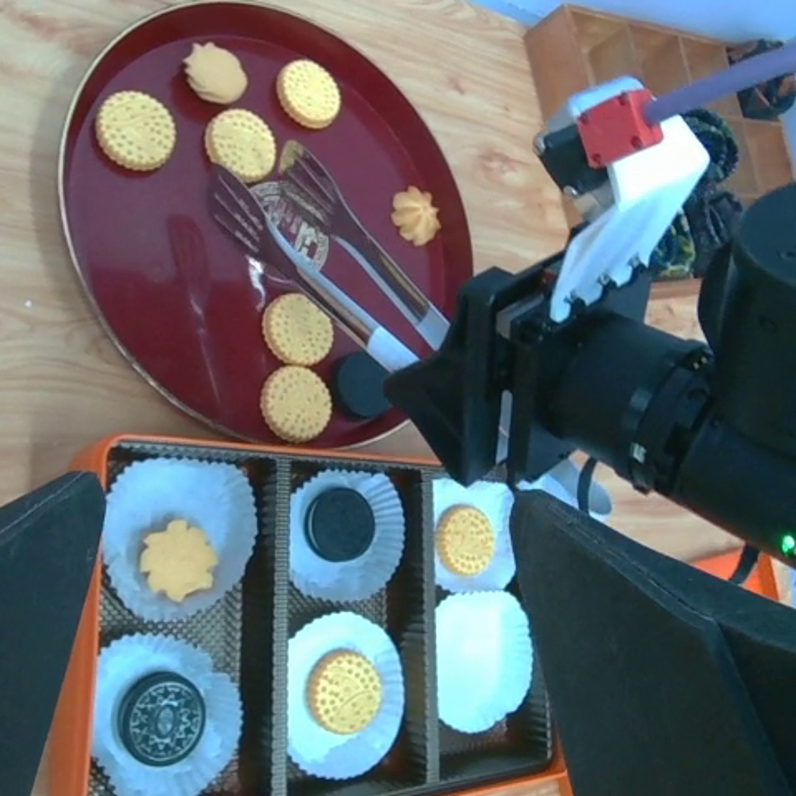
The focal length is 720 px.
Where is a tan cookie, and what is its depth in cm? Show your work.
Location: (296, 398)
Opposite edges: (269, 377), (322, 430)
Apparent size = √((322 - 269)² + (430 - 377)²) = 75 px
Actual size ≈ 4.8 cm
Distance from the camera = focal length × actual size / apparent size = 720 × 4.8 / 75 = 46.1 cm
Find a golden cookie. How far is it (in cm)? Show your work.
Location: (135, 128)
Opposite edges: (95, 131), (174, 131)
Apparent size = 174 - 95 = 79 px
Actual size ≈ 4.8 cm
Distance from the camera = focal length × actual size / apparent size = 720 × 4.8 / 79 = 43.7 cm
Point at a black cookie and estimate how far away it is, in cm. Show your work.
Location: (339, 526)
Opposite edges: (339, 488), (339, 561)
Apparent size = 561 - 488 = 73 px
Actual size ≈ 4.6 cm
Distance from the camera = focal length × actual size / apparent size = 720 × 4.6 / 73 = 45.4 cm
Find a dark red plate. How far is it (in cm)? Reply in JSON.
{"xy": [178, 302], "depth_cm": 43.3}
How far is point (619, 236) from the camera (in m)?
0.254
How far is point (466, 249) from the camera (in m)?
0.537
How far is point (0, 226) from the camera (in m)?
0.391
